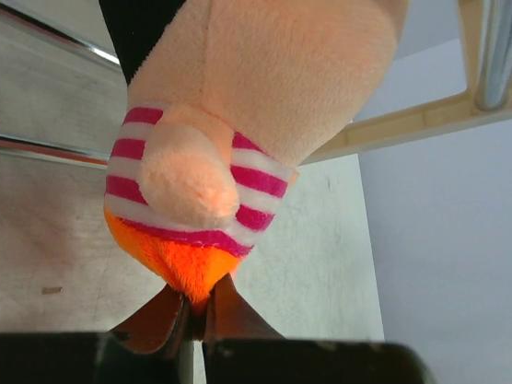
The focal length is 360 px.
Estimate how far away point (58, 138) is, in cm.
19.2
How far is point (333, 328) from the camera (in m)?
0.502
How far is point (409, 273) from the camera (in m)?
0.780
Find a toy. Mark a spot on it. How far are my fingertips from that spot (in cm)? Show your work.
Where the fingertips would meet: at (207, 266), depth: about 14.9 cm
Toy: at (243, 85), depth: about 9.9 cm
Forward = object depth - fingertip depth = 9.9 - 14.9 = -5.0 cm
Right of the fingertips: about 1.1 cm
Down from the fingertips: about -5.5 cm
Total distance = sqrt(forward^2 + right^2 + down^2) = sqrt((-5.0)^2 + 1.1^2 + (-5.5)^2) = 7.5 cm
